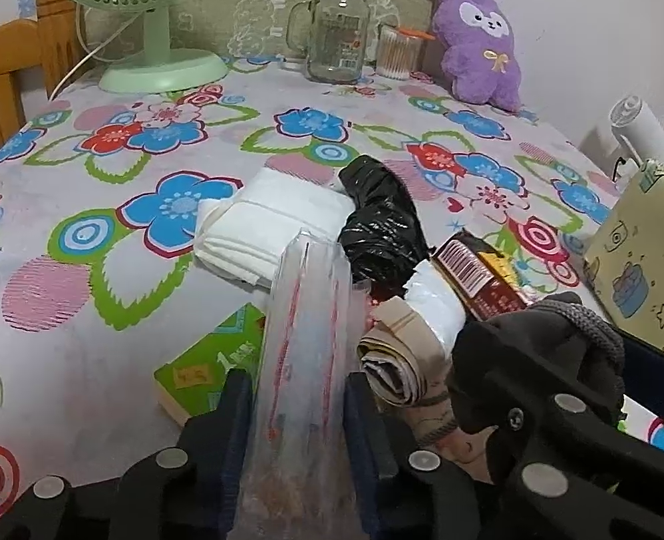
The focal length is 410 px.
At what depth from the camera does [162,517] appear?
59 millimetres

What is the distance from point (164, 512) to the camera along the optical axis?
2.43 inches

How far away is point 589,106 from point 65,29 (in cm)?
100.4

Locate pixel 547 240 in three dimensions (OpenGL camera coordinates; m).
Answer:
(0.168, 0.023, -0.286)

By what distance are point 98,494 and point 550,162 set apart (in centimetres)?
49.6

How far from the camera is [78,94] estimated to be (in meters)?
0.411

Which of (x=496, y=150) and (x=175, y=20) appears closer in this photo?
(x=496, y=150)

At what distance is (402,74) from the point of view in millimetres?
567

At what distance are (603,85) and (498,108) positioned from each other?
412 millimetres

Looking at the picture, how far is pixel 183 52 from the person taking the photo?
494mm

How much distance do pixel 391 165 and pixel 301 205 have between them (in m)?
0.138

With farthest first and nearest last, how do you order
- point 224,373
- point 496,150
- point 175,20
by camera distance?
point 175,20
point 496,150
point 224,373

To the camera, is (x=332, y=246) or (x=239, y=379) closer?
(x=239, y=379)

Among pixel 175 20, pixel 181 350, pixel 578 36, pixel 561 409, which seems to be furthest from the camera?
pixel 578 36

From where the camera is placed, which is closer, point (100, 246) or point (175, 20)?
point (100, 246)

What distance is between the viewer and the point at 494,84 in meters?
0.517

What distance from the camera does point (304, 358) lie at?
11.7 cm

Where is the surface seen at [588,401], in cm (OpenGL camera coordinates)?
(5.3, -2.6, -6.9)

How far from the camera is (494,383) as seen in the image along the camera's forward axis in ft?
0.288

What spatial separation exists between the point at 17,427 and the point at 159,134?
0.280 metres

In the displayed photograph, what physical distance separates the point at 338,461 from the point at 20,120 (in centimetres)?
74.0

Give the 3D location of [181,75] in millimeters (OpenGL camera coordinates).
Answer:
(-175, 235, -428)

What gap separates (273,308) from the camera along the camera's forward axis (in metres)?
0.131
